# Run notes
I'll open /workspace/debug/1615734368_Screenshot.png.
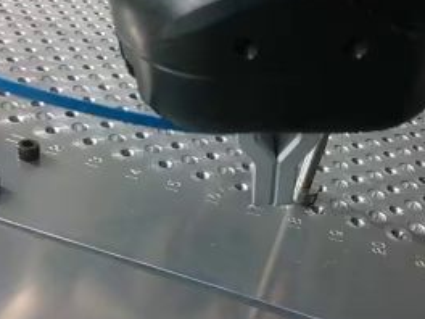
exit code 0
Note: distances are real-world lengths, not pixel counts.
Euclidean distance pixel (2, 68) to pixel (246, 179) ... 16.3 cm
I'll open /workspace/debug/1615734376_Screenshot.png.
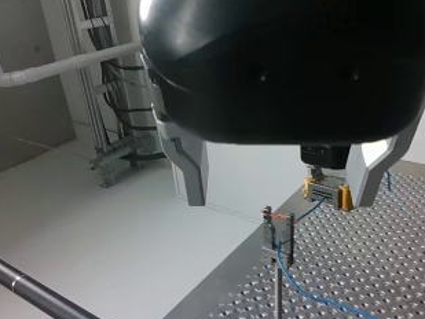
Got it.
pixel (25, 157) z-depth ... 269.6 cm
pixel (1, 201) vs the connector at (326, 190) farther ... pixel (1, 201)
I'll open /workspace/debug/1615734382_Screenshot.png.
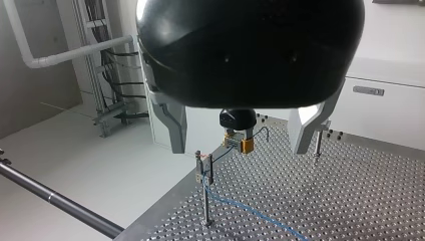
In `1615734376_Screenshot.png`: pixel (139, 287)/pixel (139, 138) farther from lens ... pixel (139, 138)
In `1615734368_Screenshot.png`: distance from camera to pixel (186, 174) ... 24.2 cm
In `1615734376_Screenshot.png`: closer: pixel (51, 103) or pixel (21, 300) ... pixel (21, 300)
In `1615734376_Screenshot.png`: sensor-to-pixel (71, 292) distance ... 159.1 cm
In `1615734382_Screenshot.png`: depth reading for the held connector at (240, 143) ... 65.5 cm
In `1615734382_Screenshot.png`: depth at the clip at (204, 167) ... 56.3 cm
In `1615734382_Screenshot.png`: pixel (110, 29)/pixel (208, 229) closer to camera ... pixel (208, 229)
